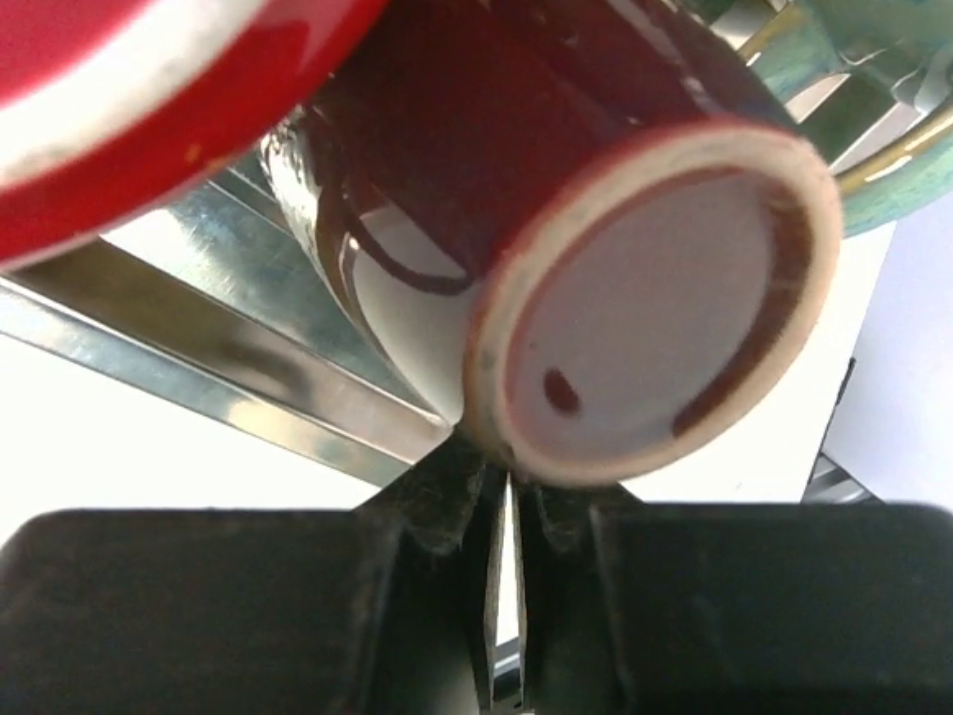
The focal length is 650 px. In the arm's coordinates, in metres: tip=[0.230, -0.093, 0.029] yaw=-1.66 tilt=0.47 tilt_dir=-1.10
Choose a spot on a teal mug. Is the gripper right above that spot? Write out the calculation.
Teal mug: pixel (935, 13)
Spot straight below the gripper: (468, 335)
Error right in the image ≈ 0.057 m
Error up in the image ≈ 0.084 m
Image right, in the arm's axes = (cos(yaw), sin(yaw)) = (cos(-1.66), sin(-1.66)) = (-0.089, -0.996)
Image up, in the arm's axes = (-sin(yaw), cos(yaw)) = (0.996, -0.089)
Move = error right × image right + error up × image up = 0.057 × (-0.089, -0.996) + 0.084 × (0.996, -0.089) = (0.079, -0.064) m
Goal = tip + move = (0.230, -0.093) + (0.079, -0.064) = (0.309, -0.157) m
Length of the move = √(0.079² + (-0.064)²) = 0.102 m
Lined up (within 0.02 m)? 0.102 ≥ 0.02, so no
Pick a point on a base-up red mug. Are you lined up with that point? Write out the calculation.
Base-up red mug: pixel (545, 186)
Spot straight below the gripper: (468, 335)
Error right in the image ≈ -0.020 m (measured in the arm's xy plane; from this camera angle, the point appears right of the landing spot)
Error up in the image ≈ 0.080 m
Image right, in the arm's axes = (cos(yaw), sin(yaw)) = (cos(-1.66), sin(-1.66)) = (-0.089, -0.996)
Image up, in the arm's axes = (-sin(yaw), cos(yaw)) = (0.996, -0.089)
Move = error right × image right + error up × image up = -0.020 × (-0.089, -0.996) + 0.080 × (0.996, -0.089) = (0.081, 0.013) m
Goal = tip + move = (0.230, -0.093) + (0.081, 0.013) = (0.311, -0.080) m
Length of the move = √(0.081² + 0.013²) = 0.082 m
Lined up (within 0.02 m)? 0.082 ≥ 0.02, so no
